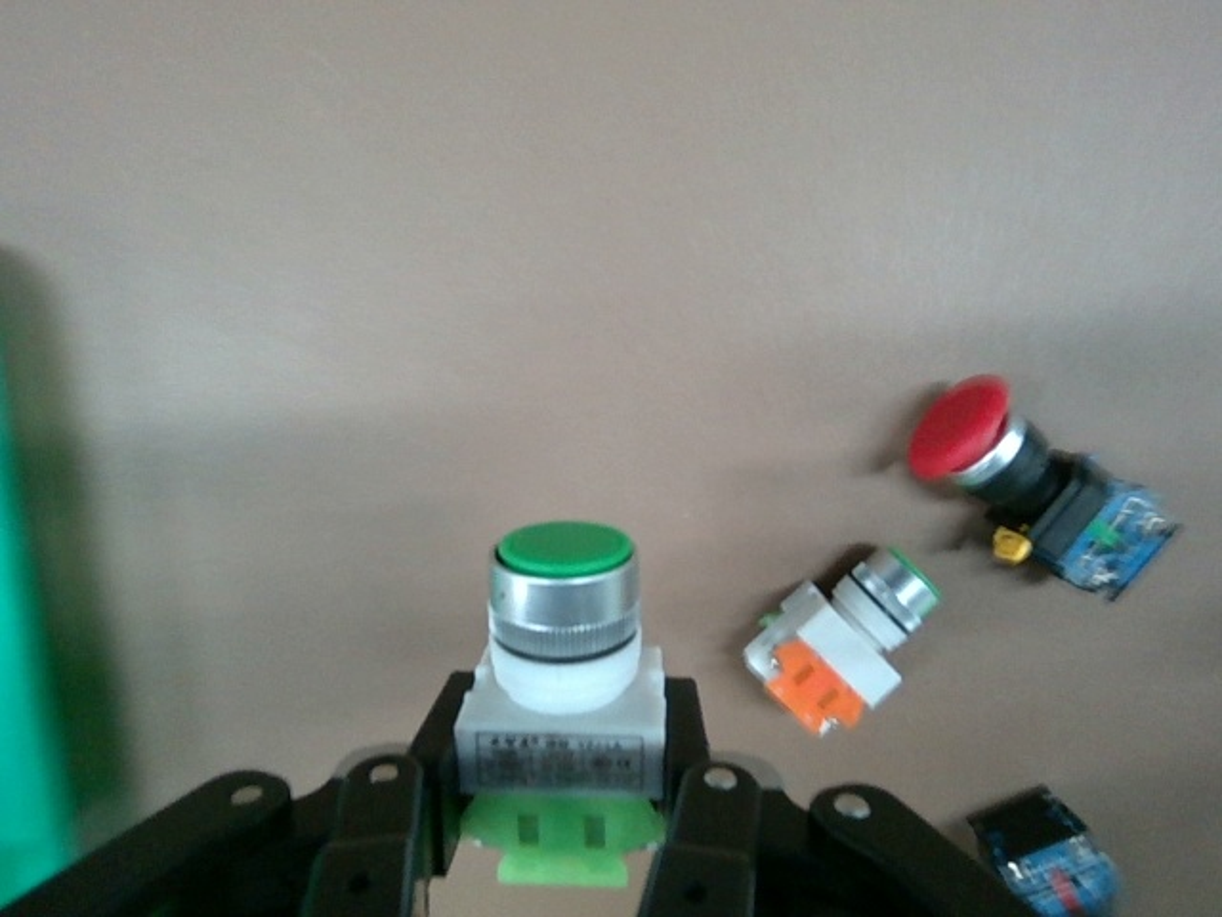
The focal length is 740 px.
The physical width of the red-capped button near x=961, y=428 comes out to 0.038 m.
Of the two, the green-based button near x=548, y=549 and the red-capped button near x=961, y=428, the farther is the red-capped button.
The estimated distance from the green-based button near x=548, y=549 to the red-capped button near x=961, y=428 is 0.156 m.
